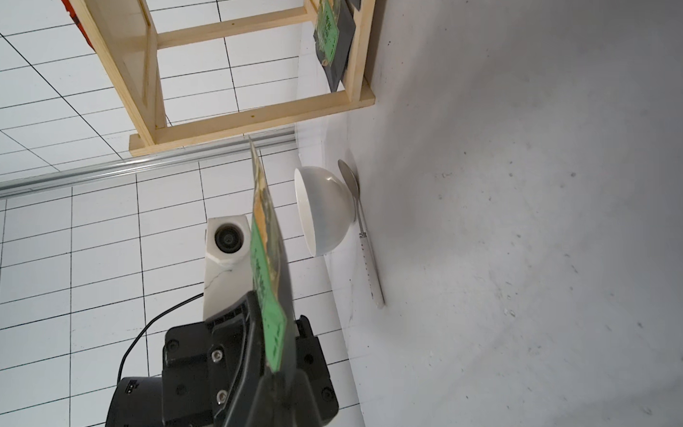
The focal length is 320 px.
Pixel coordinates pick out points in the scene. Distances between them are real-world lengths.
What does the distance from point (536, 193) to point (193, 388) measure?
0.636 feet

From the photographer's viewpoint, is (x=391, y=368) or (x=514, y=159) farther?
(x=391, y=368)

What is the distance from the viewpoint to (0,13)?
0.354 metres

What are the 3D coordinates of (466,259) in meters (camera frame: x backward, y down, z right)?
(-0.229, 0.027, 0.078)

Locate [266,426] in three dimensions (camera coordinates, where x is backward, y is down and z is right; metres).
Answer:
(-0.069, 0.043, -0.017)

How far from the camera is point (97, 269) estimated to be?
683 mm

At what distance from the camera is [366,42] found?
26.6 centimetres

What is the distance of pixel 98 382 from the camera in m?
0.616

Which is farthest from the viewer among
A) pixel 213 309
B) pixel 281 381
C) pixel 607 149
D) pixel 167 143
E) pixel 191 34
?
pixel 191 34

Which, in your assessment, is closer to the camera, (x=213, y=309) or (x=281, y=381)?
(x=281, y=381)

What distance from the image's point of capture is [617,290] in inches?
5.58

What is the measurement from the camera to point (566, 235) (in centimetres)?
15.7

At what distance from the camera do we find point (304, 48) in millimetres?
569

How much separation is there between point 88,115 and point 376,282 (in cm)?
62.8

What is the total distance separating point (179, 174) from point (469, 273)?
773mm

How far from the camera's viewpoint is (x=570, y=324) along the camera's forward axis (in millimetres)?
165

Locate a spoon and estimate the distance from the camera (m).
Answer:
[366,246], 0.418 m

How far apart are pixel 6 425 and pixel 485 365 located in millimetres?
904

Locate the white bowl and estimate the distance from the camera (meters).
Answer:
(321,212), 0.404 meters
